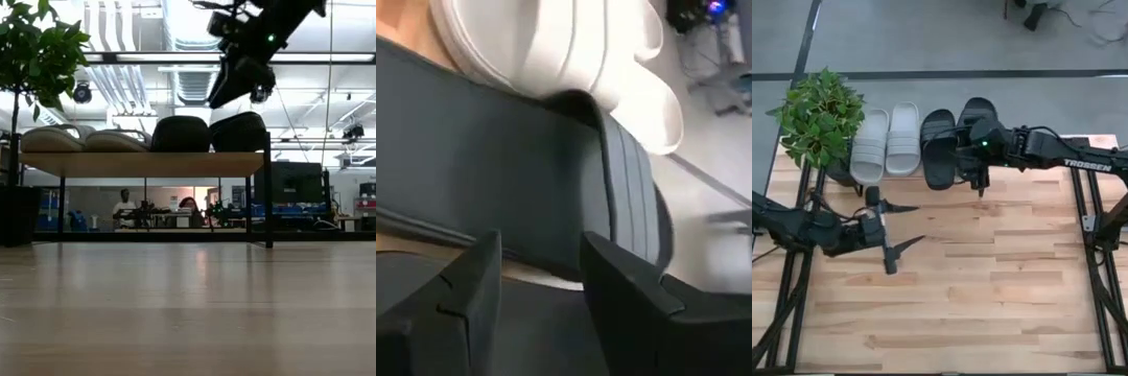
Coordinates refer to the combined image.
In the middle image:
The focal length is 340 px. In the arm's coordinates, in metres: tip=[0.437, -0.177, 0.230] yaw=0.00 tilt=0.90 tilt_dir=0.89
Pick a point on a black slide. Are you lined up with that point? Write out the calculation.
Black slide: at (445, 157)
Going straight down, the gripper lands at: (455, 257)
Offset right in the picture: about -0.010 m
Offset up in the picture: about 0.046 m
Picture right, in the arm's axes = (cos(yaw), sin(yaw)) = (cos(0.00), sin(0.00)) = (1.000, 0.000)
Picture up, in the arm's axes = (-sin(yaw), cos(yaw)) = (0.000, 1.000)
Move = offset right * picture right + offset up * picture up = -0.010 * (1.000, 0.000) + 0.046 * (0.000, 1.000) = (-0.010, 0.046) m
New position = tip + move = (0.437, -0.177) + (-0.010, 0.046) = (0.427, -0.131) m
Length of the move = sqrt((-0.010)^2 + 0.046^2) = 0.047 m
Lined up (within 0.02 m)? 0.047 >= 0.02, so no
